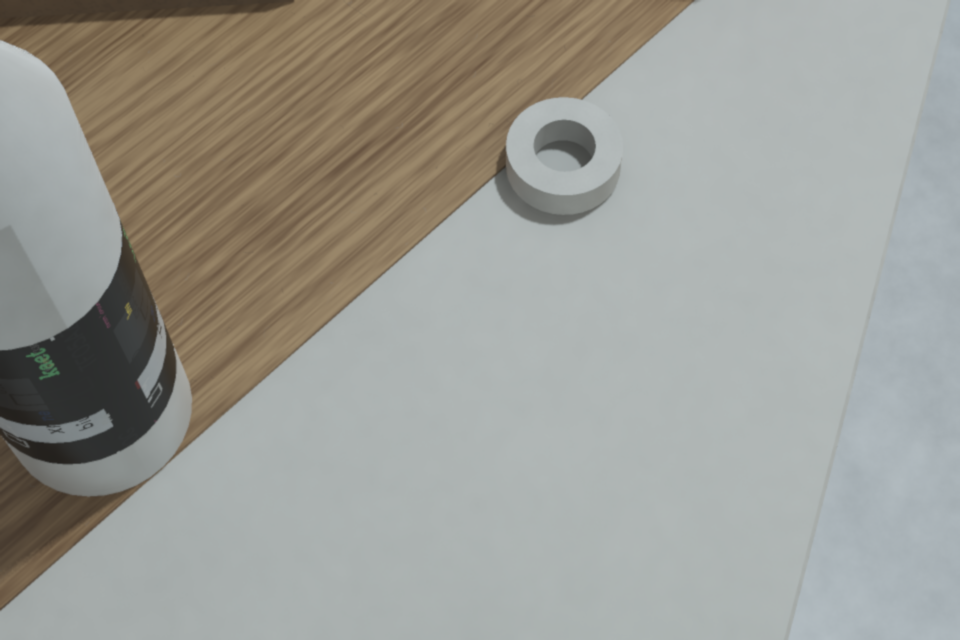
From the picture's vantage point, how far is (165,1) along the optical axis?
84.1cm

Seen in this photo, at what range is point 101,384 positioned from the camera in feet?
2.06

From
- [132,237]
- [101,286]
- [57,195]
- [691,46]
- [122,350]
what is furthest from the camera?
[691,46]

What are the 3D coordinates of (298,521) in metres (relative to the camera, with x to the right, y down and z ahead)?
(-0.085, 0.094, 0.711)

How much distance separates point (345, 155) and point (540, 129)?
0.341 ft

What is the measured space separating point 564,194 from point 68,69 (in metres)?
0.28

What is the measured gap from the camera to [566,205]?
30.52 inches

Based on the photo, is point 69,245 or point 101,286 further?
point 101,286

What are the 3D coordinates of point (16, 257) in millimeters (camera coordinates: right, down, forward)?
(-161, -22, 529)

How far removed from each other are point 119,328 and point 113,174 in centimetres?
20.5

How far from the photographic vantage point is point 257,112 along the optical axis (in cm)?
81.5

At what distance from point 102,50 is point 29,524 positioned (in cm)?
27.3

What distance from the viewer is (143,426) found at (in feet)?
2.23

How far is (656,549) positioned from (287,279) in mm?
228

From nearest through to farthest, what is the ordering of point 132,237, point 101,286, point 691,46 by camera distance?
point 101,286 → point 132,237 → point 691,46

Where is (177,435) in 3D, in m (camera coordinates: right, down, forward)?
(-0.143, 0.055, 0.719)

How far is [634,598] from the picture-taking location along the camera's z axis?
0.69 m

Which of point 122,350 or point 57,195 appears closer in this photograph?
point 57,195

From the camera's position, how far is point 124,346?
625 millimetres

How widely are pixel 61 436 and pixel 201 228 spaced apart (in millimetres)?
166

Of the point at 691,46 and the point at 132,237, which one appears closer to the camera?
the point at 132,237

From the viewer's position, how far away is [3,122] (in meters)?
0.50

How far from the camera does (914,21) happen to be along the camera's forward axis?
841mm
